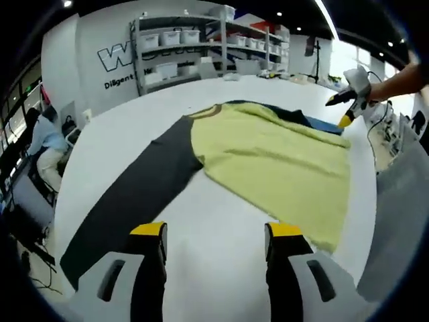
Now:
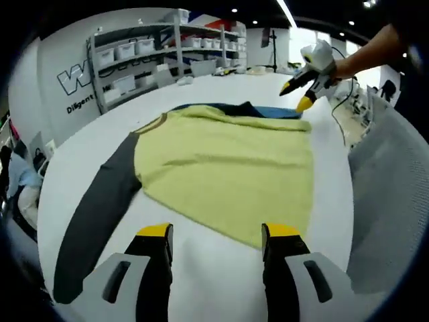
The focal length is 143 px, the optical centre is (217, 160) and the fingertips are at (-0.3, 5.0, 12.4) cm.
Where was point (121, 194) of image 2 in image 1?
[179, 171]
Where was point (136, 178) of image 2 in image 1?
[196, 158]
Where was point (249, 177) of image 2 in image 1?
[300, 177]
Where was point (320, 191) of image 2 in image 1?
[353, 202]
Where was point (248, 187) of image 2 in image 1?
[299, 186]
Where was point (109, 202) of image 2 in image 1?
[162, 176]
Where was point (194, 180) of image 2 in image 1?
[254, 171]
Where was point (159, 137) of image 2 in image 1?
[216, 126]
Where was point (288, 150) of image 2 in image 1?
[331, 161]
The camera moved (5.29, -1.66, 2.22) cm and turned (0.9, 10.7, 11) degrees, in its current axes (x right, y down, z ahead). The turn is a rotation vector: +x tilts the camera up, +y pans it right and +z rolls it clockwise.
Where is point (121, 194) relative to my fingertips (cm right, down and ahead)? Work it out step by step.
In image 1: (179, 171)
Lens distortion: too large to triangulate
Depth by eye ≈ 18.3 cm
Right of the camera ≈ -15.1 cm
Down from the camera ≈ 5.4 cm
From the fingertips = (right, down, depth) - fingertips = (-15.1, 5.4, 18.3) - (-0.3, 5.0, 12.4) = (-14.8, 0.4, 5.9) cm
Is that point where the fingertips would close? no
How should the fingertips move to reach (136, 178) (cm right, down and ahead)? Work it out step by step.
In image 1: (196, 158)
Lens distortion: too large to triangulate
Depth by eye ≈ 20.7 cm
Right of the camera ≈ -13.4 cm
Down from the camera ≈ 2.9 cm
From the fingertips = (right, down, depth) - fingertips = (-13.4, 2.9, 20.7) - (-0.3, 5.0, 12.4) = (-13.1, -2.1, 8.3) cm
Is that point where the fingertips would close? no
